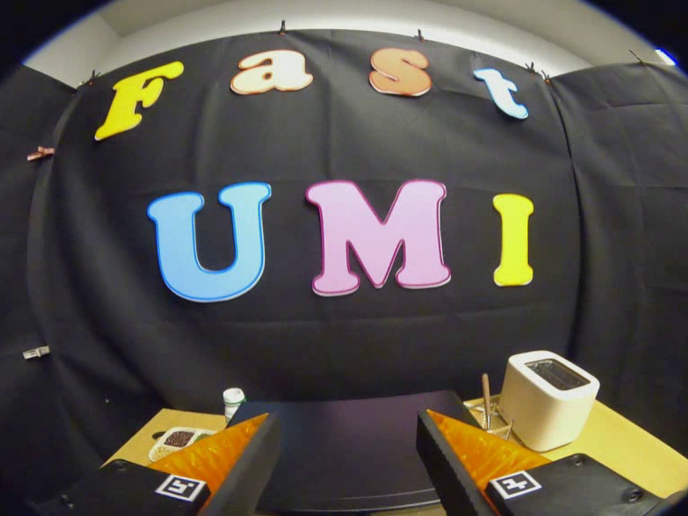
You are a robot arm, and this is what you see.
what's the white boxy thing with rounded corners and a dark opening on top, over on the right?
it looks like a small white toaster.
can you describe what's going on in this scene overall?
a gripper with orange fingers is facing a work surface with a few items on it, including a white appliance on the right and a small bottle on the left. behind it hangs a dark curtain decorated with big colorful letters that spell out "fast umi".
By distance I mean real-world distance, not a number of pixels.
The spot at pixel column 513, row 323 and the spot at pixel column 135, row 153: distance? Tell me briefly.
Just about 50.4 in.
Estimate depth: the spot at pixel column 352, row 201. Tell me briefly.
Estimated at 28.6 in.
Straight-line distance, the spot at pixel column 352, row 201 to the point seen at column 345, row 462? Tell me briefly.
25.0 in or so.
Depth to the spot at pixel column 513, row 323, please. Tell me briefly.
Close to 30.2 in.
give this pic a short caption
colorful letters above a robot workspace
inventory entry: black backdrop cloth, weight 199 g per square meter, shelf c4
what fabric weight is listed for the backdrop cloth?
it's listed at 199 g per square meter.
